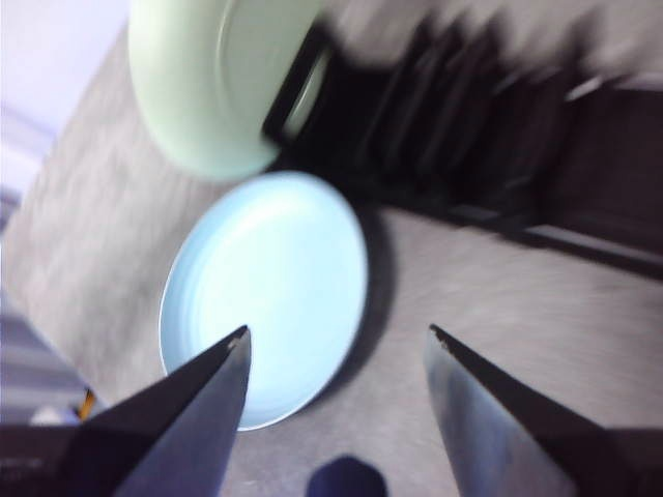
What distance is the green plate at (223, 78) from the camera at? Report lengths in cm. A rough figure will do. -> 29
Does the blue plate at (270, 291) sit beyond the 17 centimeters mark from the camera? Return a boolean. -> True
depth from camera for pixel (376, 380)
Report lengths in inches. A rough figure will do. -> 12
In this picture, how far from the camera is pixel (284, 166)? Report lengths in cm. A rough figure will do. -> 39
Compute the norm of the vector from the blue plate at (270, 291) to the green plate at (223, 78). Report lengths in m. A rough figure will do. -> 0.17
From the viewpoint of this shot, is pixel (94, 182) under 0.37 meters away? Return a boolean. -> False
